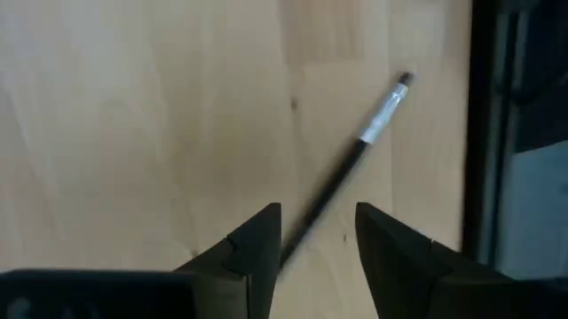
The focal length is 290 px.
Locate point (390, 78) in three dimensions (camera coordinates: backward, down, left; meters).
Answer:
(-0.129, -0.038, -0.047)

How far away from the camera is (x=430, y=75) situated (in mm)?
136

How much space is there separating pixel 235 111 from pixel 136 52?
0.039 metres

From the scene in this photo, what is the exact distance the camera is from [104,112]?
0.326 feet

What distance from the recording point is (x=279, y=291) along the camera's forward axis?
13.9cm

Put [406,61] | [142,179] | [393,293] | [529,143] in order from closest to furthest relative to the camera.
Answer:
[393,293] < [142,179] < [406,61] < [529,143]

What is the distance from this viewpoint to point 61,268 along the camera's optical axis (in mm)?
106

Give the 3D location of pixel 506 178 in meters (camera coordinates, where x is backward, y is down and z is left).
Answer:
(-0.158, 0.009, -0.121)

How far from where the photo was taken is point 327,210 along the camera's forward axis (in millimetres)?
136

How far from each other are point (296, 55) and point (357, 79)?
0.029 m

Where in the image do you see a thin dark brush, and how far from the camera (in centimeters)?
(359, 155), 13.4 centimeters

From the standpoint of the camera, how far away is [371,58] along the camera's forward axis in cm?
12.5

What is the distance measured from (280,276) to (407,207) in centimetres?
7.5

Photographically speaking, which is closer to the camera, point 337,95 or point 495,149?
point 337,95

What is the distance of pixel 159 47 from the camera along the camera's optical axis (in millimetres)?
100

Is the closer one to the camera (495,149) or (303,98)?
(303,98)

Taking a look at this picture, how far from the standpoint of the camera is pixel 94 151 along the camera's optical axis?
0.101m

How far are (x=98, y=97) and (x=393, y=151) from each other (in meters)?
0.124
